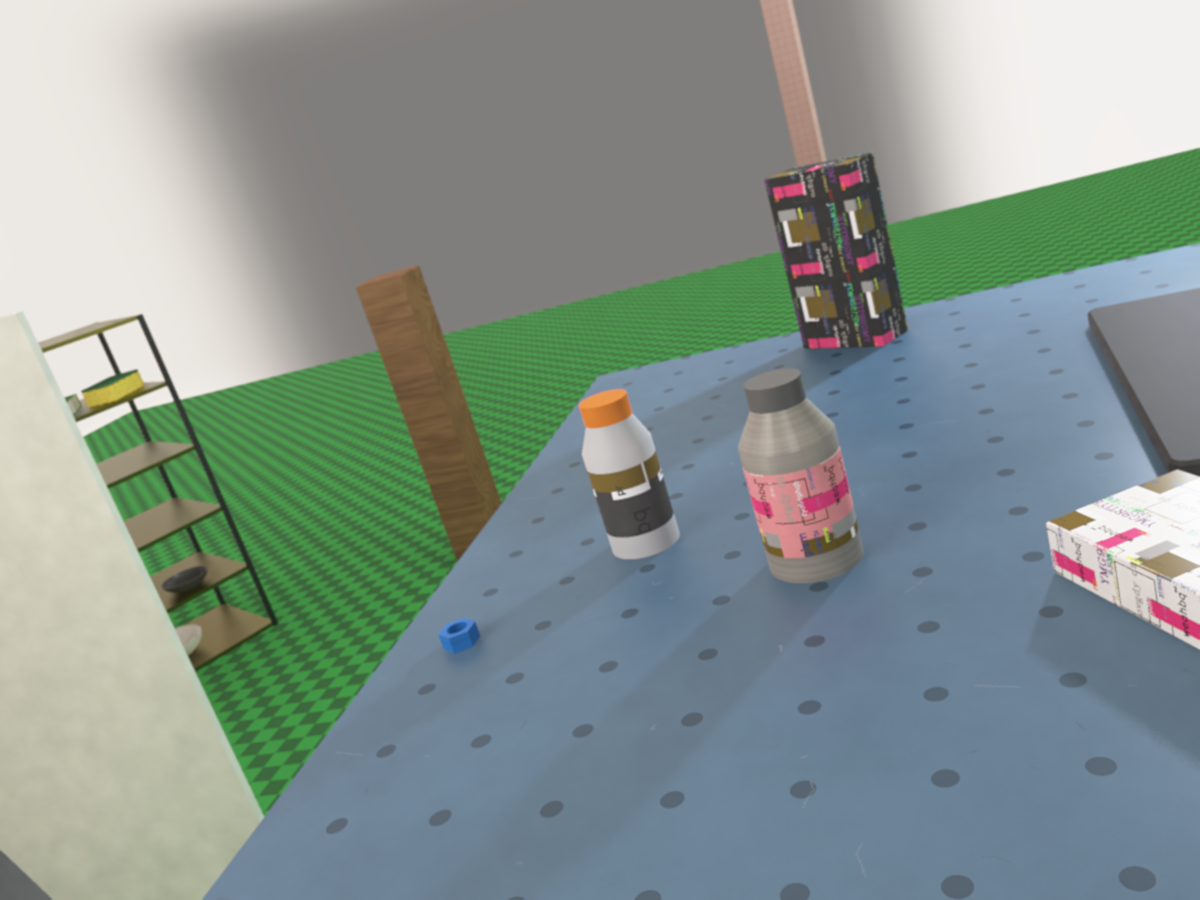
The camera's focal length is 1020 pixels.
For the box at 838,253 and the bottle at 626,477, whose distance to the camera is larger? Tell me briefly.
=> Farther: the box
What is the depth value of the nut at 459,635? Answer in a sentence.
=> It's about 0.574 m away.
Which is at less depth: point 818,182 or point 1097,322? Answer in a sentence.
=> Point 1097,322 is closer to the camera.
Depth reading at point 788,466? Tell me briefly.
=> Close to 0.513 m.
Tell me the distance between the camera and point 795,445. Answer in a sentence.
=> Its depth is about 0.511 m.
